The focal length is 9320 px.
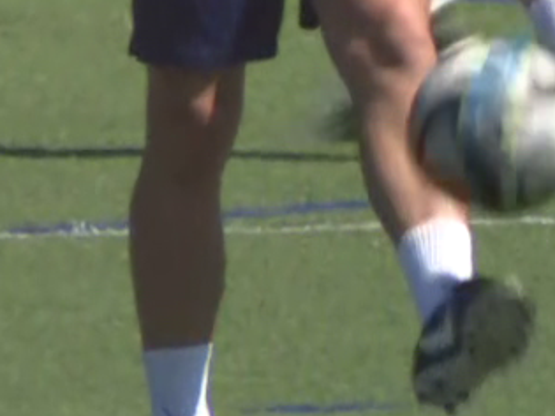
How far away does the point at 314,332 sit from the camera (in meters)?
19.5

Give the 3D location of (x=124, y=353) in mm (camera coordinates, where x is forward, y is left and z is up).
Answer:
(19001, 313, -296)

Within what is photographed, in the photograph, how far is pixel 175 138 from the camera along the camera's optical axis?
15.6 metres

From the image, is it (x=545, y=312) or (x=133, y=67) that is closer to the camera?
(x=545, y=312)

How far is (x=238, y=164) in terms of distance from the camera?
24782 mm

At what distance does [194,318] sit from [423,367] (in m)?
1.17

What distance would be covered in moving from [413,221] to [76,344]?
3.97m

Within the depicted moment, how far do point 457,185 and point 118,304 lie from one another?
16.2 feet

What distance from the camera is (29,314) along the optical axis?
1996 cm

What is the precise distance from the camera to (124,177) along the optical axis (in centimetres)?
2431

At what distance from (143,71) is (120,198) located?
5360mm

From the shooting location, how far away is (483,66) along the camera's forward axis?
15.2m

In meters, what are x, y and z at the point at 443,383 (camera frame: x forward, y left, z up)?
(14.68, -0.26, -0.28)

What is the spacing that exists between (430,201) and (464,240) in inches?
4.7

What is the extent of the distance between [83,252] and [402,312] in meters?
1.97

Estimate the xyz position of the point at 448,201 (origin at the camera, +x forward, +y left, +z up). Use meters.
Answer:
(15.38, -0.28, 0.01)

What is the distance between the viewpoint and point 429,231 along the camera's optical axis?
15241 mm

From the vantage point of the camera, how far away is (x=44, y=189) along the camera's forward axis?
23.9 metres

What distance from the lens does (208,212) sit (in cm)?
1584
